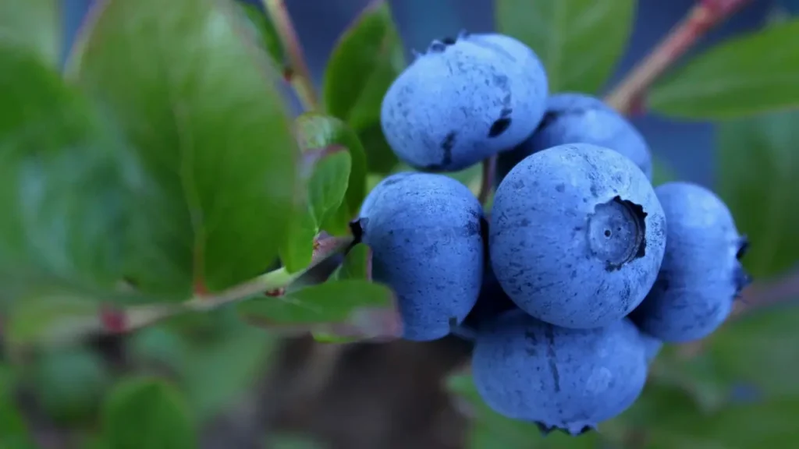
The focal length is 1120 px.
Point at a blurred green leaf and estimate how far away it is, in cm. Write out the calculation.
Pixel: (329, 311)
Edge pixels: (238, 309), (396, 312)
Apparent span = √((396 - 238)² + (312 - 309)²) = 158 px
Real span ≈ 1.2 cm
Depth = focal length · real span / apparent span = 1120 · 1.2 / 158 = 8.5 cm
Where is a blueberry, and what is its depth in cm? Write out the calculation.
Pixel: (577, 235)
Edge pixels: (567, 146), (587, 327)
Apparent span = √((587 - 567)² + (327 - 146)²) = 182 px
Real span ≈ 1.5 cm
Depth = focal length · real span / apparent span = 1120 · 1.5 / 182 = 9.2 cm
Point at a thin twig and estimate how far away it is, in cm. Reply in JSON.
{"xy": [488, 179], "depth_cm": 10.7}
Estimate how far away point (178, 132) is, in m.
0.083
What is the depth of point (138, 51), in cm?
8.0
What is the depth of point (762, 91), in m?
0.129
